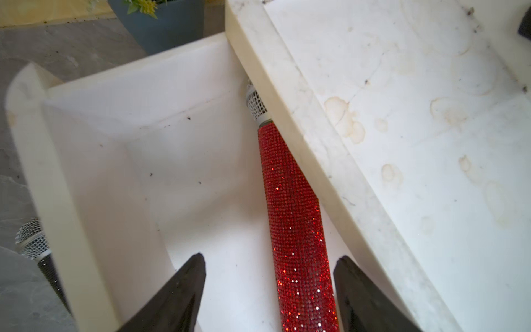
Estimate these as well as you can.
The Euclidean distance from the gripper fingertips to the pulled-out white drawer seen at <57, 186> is 0.107 m.
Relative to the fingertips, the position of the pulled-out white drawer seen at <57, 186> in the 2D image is higher.
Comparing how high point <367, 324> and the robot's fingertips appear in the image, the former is lower.
